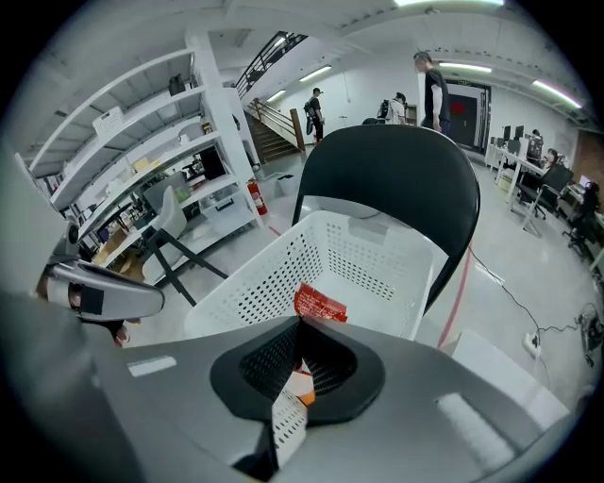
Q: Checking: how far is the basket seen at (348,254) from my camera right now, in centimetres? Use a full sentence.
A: From where the picture was taken, the basket seen at (348,254) is about 32.9 centimetres away.
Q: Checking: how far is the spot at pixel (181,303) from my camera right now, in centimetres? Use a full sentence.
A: From where the picture was taken, the spot at pixel (181,303) is about 100.5 centimetres away.
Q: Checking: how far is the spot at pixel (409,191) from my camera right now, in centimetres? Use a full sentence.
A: From where the picture was taken, the spot at pixel (409,191) is about 21.1 centimetres away.
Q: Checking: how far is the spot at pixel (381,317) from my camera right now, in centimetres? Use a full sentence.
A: From where the picture was taken, the spot at pixel (381,317) is about 29.9 centimetres away.
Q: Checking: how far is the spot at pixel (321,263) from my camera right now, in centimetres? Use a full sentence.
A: From where the picture was taken, the spot at pixel (321,263) is about 41.0 centimetres away.
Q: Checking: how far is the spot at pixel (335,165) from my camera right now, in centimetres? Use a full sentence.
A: From where the picture was taken, the spot at pixel (335,165) is about 32.0 centimetres away.
